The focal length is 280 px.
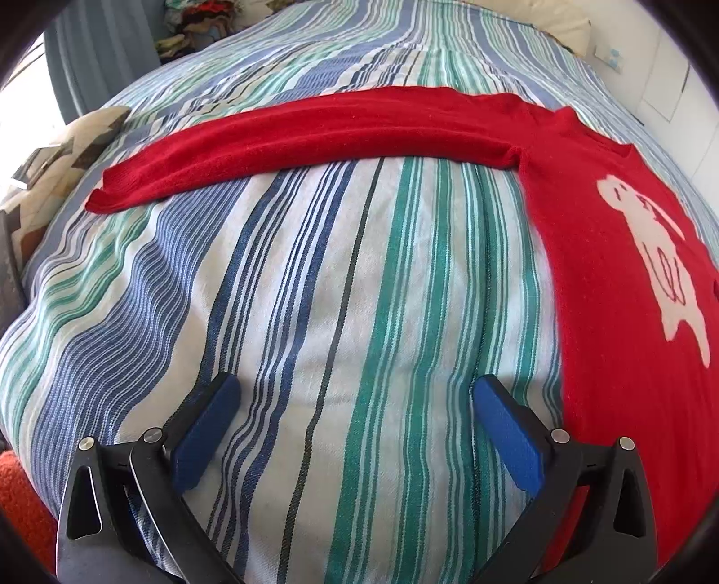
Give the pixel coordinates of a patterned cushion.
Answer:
[59,166]

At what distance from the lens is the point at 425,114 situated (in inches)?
6.44

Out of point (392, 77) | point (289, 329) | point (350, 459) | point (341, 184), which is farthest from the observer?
point (392, 77)

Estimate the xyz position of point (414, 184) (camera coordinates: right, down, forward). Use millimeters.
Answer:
(30, -59, 137)

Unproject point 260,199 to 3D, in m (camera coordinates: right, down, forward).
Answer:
(-0.051, -0.051, 0.135)

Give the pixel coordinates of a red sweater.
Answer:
(620, 342)

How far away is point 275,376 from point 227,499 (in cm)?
5.0

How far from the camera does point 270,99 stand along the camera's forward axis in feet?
0.700

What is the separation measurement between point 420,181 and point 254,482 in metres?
0.156

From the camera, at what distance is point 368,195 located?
0.134 metres

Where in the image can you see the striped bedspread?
(315, 315)

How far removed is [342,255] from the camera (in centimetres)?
11.8

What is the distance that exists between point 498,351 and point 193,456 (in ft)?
0.369

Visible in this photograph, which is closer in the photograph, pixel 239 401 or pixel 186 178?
pixel 239 401

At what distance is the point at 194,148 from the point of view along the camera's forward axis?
15.2 cm

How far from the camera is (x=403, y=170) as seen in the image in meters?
0.142

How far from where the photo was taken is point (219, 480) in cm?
7.0

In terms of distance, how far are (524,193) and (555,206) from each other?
0.021 m

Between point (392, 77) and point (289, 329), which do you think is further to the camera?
point (392, 77)

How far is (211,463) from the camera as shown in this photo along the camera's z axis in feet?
0.242
